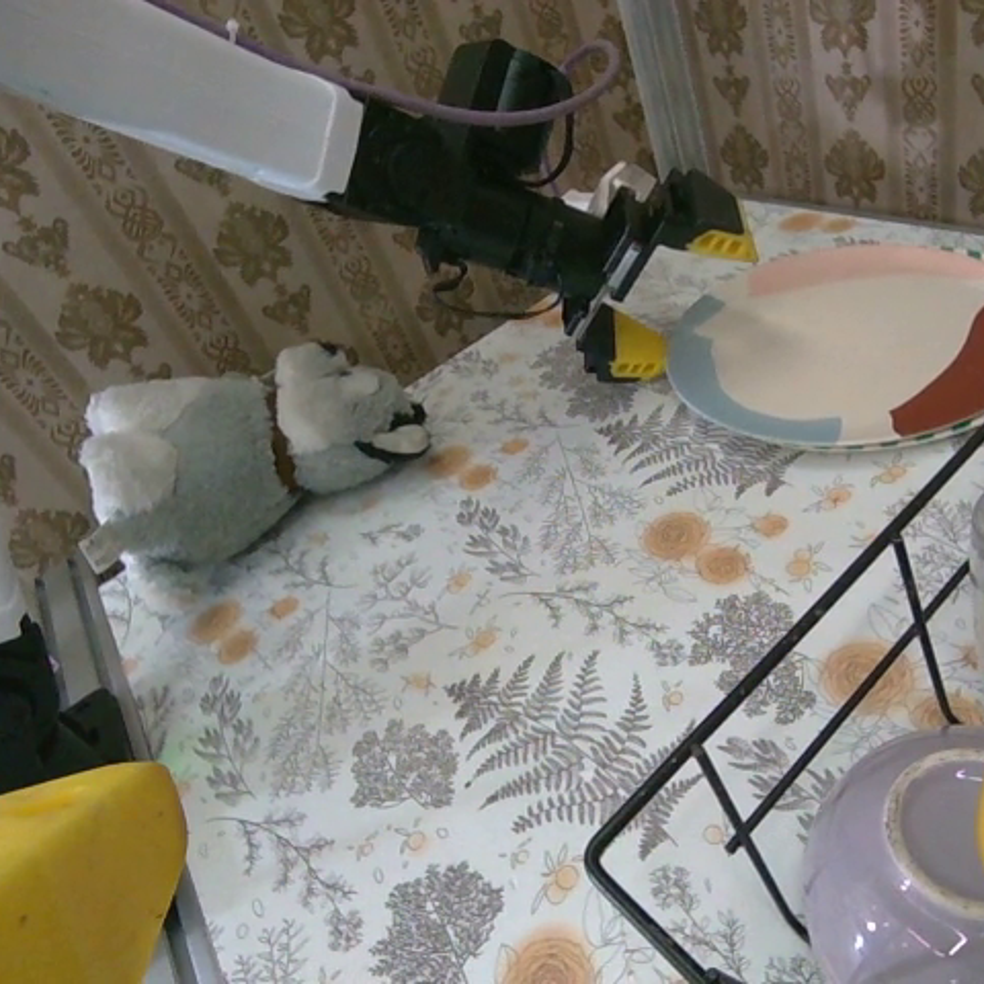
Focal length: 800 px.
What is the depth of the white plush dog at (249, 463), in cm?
54.5
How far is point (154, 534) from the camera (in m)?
0.549
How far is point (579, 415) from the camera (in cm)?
61.9
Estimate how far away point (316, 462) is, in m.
0.585
